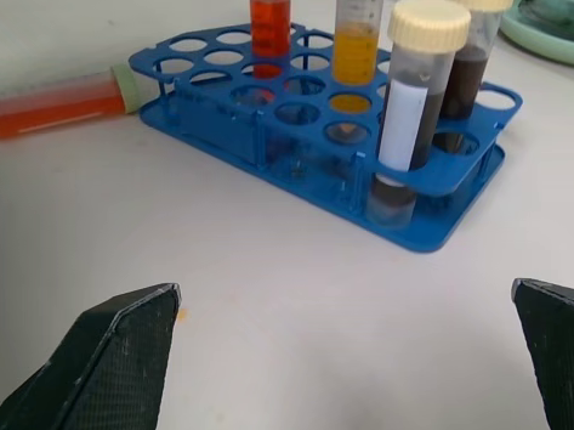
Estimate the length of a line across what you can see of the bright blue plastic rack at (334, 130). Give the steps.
Physical size ≈ 24.8 cm
Edges: (131, 67), (489, 179)
Apparent size = √((489 - 131)² + (179 - 67)²) = 375 px
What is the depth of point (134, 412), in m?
0.076
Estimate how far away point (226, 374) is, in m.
0.207
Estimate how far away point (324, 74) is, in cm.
31.8
